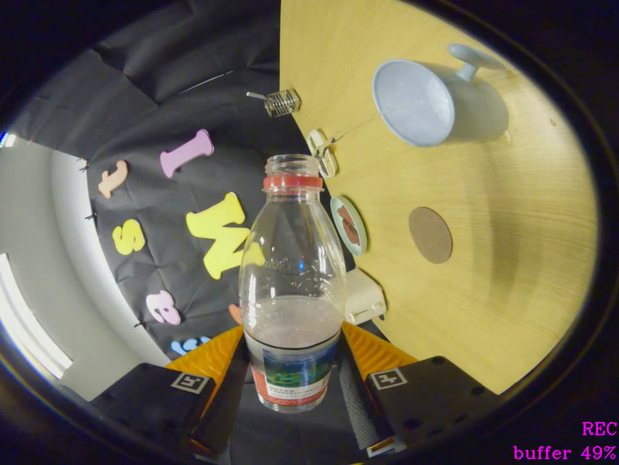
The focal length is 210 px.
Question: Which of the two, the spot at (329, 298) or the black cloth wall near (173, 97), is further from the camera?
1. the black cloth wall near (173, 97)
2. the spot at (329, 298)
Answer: 1

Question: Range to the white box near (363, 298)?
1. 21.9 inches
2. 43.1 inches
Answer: 1

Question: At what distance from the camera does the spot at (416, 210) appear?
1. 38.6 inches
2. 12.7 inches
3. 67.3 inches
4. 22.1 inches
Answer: 2

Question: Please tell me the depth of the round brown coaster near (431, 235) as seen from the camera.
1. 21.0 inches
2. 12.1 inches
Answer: 2

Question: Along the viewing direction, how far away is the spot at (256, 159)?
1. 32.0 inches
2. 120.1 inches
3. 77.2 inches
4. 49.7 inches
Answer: 1

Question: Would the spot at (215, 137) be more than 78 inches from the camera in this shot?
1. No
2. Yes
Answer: 1

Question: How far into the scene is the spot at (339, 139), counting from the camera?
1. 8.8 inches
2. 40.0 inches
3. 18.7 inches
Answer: 3

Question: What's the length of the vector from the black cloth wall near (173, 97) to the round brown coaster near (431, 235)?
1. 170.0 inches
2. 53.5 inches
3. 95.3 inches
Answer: 2

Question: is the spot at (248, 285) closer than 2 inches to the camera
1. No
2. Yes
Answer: 1

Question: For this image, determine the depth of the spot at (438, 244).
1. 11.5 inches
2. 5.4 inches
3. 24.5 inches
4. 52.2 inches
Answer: 1

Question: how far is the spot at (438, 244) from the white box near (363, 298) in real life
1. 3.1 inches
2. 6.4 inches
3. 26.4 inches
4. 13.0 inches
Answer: 4

